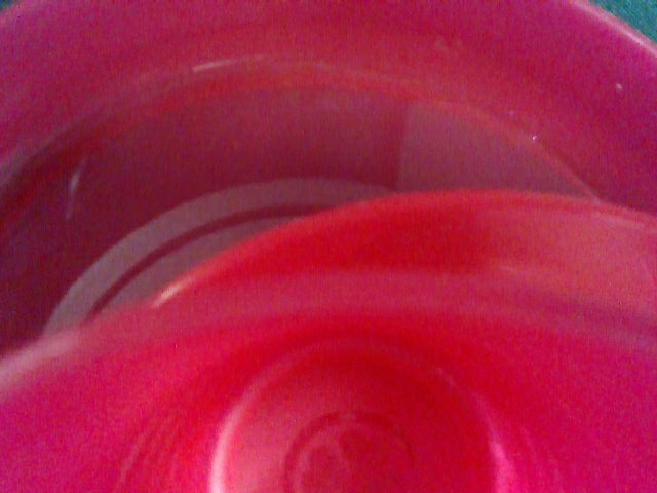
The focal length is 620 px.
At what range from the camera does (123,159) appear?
11.6 centimetres

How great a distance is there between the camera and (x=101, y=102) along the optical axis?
11.3 cm

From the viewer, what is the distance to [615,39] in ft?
0.349

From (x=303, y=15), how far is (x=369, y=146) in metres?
0.026

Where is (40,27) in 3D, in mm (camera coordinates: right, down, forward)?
(-46, -35, 100)

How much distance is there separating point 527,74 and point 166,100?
6.6cm

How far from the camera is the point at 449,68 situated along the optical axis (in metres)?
0.115

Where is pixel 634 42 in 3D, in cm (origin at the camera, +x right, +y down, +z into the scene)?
(5.1, -3.4, 10.6)

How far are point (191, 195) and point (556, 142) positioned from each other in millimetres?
68

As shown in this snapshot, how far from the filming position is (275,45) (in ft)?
0.376

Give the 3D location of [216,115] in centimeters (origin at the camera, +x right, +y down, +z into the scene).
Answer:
(-2.1, -2.5, 11.6)

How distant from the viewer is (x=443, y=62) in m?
0.115

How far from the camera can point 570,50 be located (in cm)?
11.0

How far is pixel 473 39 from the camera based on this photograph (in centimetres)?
11.3

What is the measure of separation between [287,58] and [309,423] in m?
0.067

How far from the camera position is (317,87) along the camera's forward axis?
0.116m
